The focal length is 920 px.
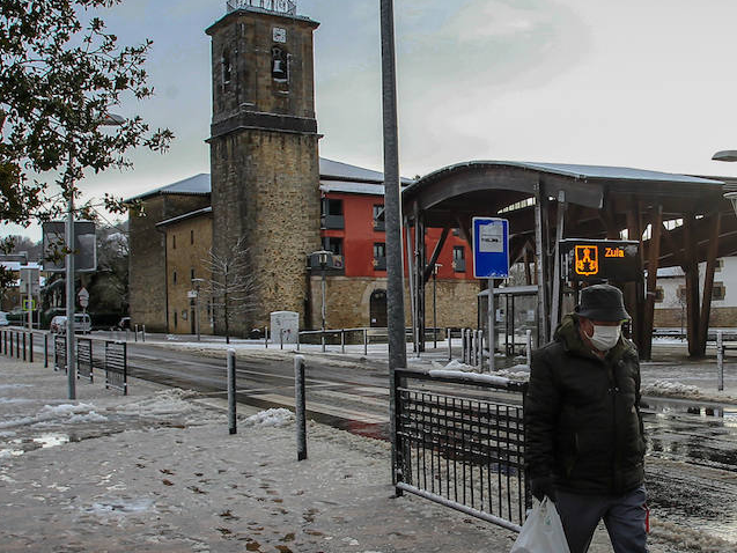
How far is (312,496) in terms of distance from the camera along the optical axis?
8.39m

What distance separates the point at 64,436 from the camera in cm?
1364

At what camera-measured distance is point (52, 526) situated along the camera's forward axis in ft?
25.2

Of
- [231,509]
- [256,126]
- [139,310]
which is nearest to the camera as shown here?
[231,509]

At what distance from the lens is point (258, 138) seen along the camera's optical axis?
62742 millimetres

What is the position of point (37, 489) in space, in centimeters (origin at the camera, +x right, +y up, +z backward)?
(-310, -206, -942)

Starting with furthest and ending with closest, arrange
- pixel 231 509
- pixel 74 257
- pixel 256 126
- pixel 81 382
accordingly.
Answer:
1. pixel 256 126
2. pixel 81 382
3. pixel 74 257
4. pixel 231 509

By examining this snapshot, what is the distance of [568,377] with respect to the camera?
4.38m

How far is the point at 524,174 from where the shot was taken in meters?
27.6

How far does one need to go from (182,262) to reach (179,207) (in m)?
6.24

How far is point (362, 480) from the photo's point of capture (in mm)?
9094

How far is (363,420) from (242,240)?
161ft

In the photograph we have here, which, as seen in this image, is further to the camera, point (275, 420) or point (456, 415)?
point (275, 420)

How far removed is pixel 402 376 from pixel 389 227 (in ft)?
5.84

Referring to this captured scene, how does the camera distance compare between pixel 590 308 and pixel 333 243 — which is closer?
pixel 590 308

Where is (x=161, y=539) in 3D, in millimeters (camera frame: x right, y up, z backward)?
(-1483, -1938, -7046)

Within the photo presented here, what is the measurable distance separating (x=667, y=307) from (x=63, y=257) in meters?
59.8

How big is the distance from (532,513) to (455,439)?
111 inches

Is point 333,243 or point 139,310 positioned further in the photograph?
point 139,310

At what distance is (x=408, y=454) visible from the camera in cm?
827

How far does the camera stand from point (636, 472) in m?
4.37

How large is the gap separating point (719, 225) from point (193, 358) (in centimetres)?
2145

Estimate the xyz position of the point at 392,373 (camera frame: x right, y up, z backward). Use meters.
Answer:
(0.24, -0.91, -8.65)
